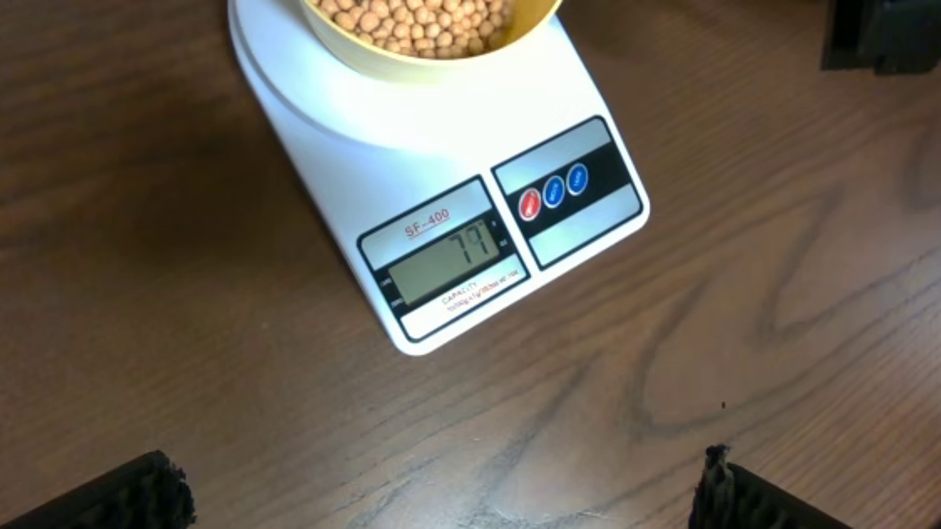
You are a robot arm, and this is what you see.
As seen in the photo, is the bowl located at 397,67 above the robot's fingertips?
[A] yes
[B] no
[A] yes
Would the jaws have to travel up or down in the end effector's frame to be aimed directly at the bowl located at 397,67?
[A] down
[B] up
[B] up
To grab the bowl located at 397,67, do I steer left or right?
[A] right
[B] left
[B] left
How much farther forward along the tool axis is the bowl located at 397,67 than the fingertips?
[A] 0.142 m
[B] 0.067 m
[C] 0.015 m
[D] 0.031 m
[A] 0.142 m
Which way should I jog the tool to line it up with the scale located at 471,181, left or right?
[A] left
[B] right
[B] right
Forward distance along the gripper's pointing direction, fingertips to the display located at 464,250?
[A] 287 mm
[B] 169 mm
[B] 169 mm
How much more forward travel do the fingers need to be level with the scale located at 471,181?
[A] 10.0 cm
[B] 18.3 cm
[B] 18.3 cm
